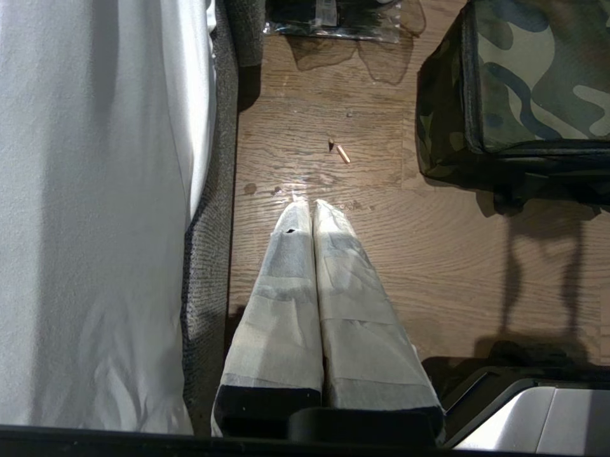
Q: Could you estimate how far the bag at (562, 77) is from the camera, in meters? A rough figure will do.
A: ~0.52 m
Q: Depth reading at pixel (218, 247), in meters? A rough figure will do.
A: ~0.42 m
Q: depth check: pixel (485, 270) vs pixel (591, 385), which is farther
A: pixel (485, 270)
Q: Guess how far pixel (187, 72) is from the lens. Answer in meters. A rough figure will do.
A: ~0.25 m
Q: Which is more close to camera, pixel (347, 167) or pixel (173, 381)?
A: pixel (173, 381)
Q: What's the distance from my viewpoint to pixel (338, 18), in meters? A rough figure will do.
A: ~0.69 m
